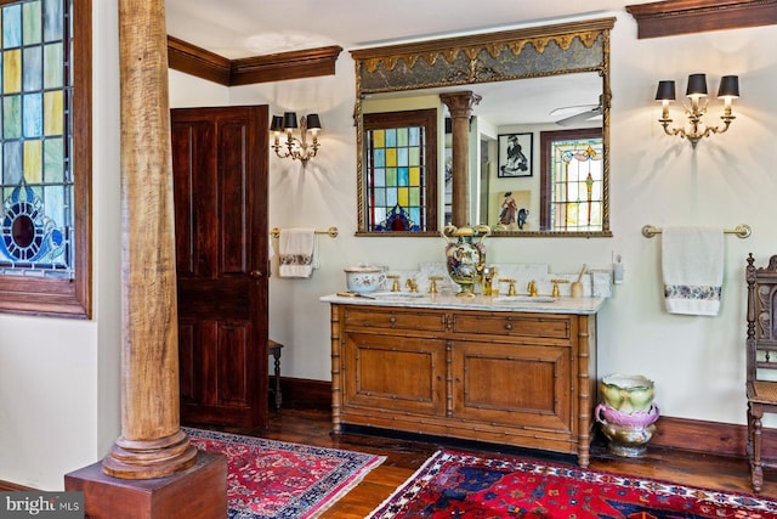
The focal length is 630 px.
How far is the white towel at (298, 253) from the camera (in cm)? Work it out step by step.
Edge pixels: (296, 228), (296, 278)
Physical size ≈ 36.7 cm
Size in the image = 278 - 228 = 50 px
Depth = focal length · physical size / size in the image = 630 · 36.7 / 50 = 462.4 cm
